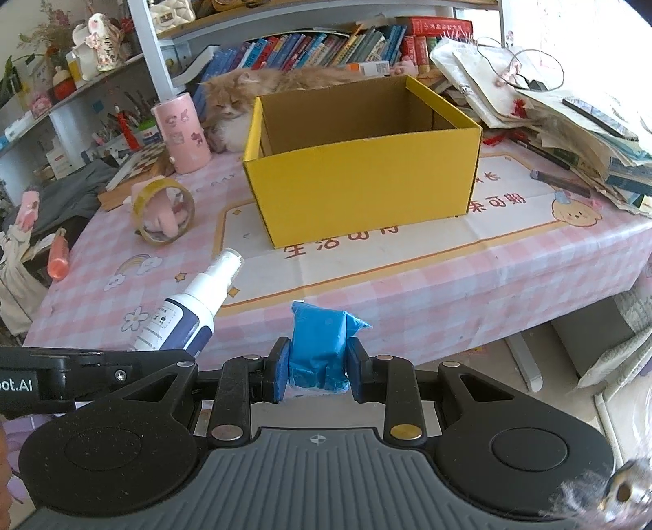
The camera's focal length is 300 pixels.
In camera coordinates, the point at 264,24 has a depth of 0.68 metres.
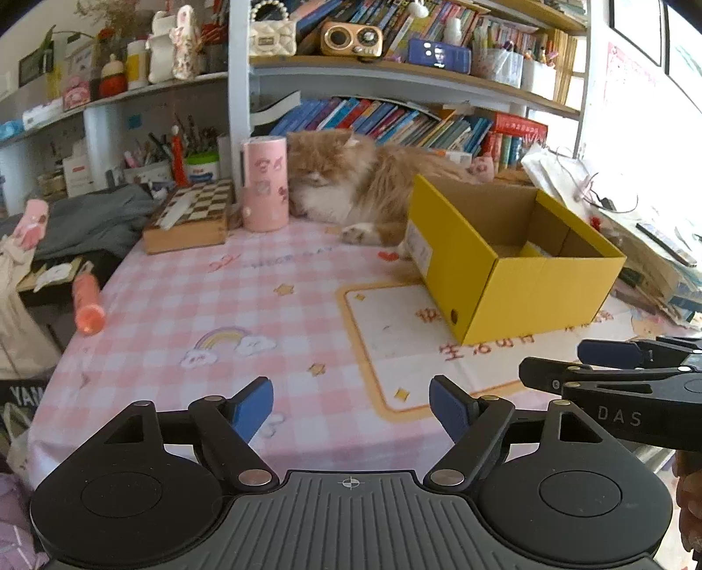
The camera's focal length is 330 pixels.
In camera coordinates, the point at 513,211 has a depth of 0.48 metres.
